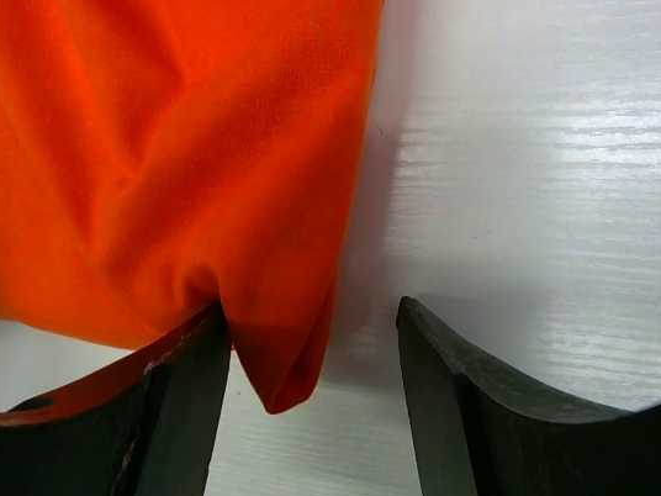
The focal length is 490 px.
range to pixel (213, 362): 13 cm.
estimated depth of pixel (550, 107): 13 cm.
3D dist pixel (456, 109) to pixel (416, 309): 6 cm.
